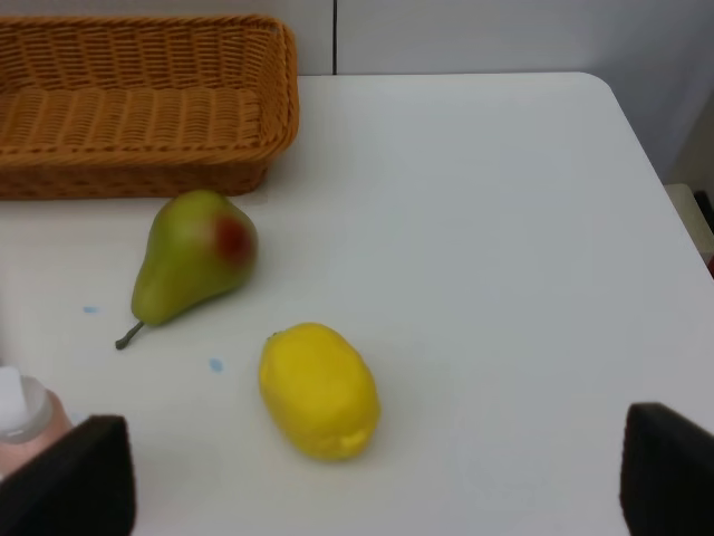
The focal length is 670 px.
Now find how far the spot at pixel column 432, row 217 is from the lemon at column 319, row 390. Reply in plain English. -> roughly 8.6 inches
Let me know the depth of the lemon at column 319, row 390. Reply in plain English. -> Approximately 14.3 inches.
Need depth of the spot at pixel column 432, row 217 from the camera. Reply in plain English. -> I'd say 21.1 inches.
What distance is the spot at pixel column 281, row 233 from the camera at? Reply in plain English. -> Somewhere near 20.4 inches.
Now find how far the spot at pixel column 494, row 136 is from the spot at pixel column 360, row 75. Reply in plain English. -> Roughly 6.0 inches.
